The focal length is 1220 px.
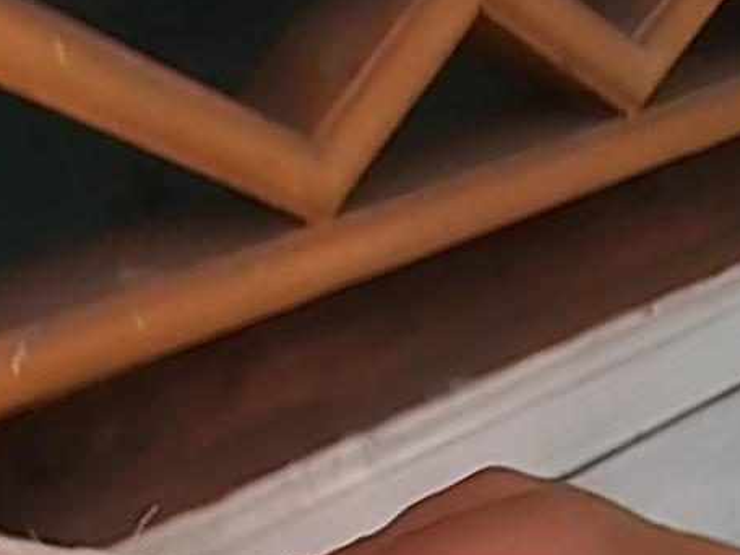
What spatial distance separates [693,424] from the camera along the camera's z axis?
42.7cm

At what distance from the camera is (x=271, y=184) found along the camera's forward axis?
1.019 feet

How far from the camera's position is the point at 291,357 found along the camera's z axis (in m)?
0.40

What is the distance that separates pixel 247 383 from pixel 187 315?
88 mm

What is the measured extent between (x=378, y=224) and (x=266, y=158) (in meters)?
0.04

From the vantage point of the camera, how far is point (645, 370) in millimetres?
409

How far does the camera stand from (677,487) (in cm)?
42.8

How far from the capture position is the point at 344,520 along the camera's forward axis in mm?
346

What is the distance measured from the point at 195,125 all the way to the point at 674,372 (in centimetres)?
20.2

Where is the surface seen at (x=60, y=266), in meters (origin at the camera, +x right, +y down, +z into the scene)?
(-0.082, -0.003, 0.327)

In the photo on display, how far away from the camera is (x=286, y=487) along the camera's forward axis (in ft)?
1.12

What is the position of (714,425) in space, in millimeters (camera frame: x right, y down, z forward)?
(123, 53, 433)

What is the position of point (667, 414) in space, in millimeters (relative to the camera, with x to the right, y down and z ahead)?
(102, 47, 417)

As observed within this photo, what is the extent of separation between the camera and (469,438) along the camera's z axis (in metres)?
0.37

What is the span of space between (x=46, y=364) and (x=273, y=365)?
11.5 cm

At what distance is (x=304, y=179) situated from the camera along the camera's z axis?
31.5cm
